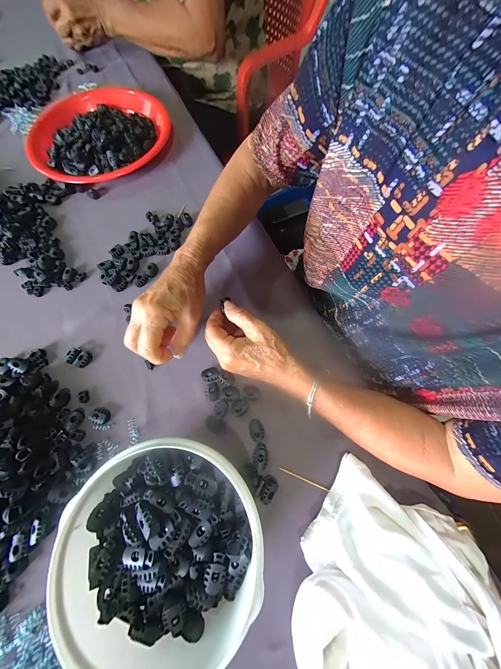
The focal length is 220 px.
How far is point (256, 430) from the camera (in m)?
0.26
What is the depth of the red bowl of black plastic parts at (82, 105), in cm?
42.3
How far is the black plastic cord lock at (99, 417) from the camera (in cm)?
27.2
